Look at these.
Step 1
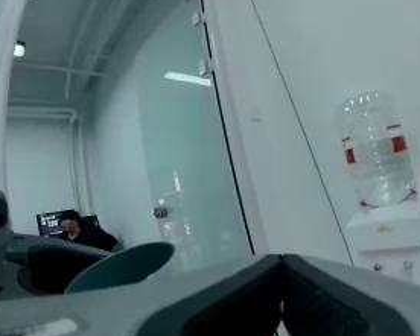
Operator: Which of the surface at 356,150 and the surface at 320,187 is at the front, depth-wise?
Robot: the surface at 356,150
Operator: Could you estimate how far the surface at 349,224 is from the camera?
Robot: 76.5 centimetres
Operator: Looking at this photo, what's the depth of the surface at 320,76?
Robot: 103.6 centimetres
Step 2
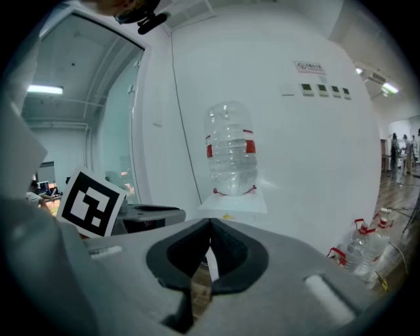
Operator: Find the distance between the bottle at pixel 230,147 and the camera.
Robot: 41.1 centimetres
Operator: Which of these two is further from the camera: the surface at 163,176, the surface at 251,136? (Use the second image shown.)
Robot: the surface at 163,176
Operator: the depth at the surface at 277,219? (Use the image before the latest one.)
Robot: 125.3 centimetres
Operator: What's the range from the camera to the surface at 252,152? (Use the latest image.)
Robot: 42.8 centimetres
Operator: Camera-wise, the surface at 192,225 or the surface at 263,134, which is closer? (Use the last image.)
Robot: the surface at 192,225
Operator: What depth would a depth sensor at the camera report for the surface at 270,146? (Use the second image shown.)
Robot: 55.9 centimetres
